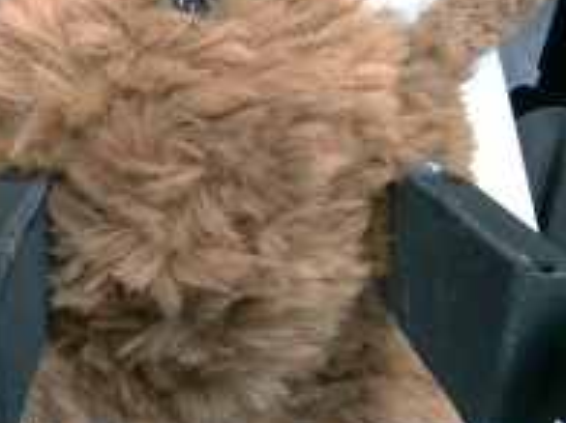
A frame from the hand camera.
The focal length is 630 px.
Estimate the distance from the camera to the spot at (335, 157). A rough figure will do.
90 millimetres
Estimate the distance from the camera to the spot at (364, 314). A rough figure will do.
103 millimetres
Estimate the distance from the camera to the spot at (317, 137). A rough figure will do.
88 millimetres
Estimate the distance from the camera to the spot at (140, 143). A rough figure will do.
84 millimetres
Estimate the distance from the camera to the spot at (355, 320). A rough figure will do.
103 millimetres
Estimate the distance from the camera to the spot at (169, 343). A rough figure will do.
91 millimetres
